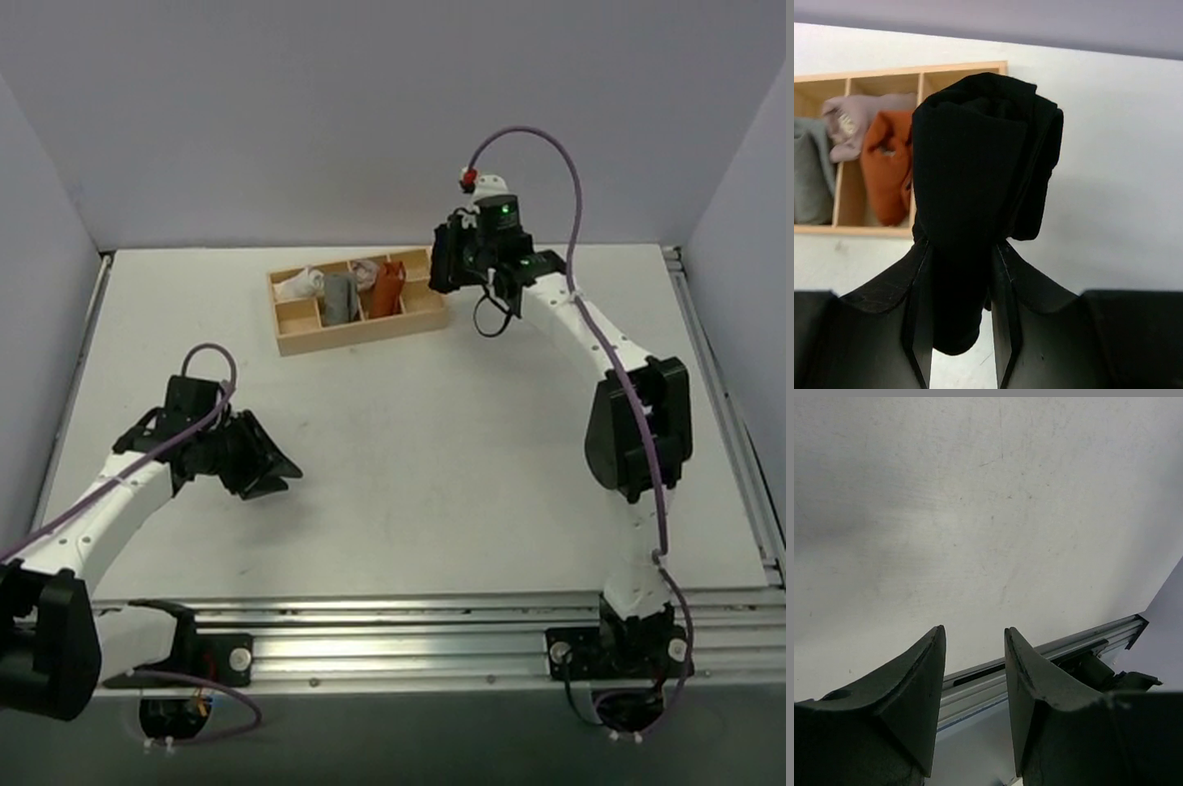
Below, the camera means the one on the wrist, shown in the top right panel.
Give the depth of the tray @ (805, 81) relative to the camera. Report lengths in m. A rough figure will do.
0.29 meters.
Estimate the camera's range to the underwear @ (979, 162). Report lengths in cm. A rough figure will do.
It's 11 centimeters away.
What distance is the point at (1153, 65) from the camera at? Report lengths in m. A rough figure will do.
Approximately 0.32 meters.
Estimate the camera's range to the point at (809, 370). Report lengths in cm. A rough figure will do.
It's roughly 3 centimeters from the lens.
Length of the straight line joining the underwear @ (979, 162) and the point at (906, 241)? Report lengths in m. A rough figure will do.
Just about 0.23 meters.
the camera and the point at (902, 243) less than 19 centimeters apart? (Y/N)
N
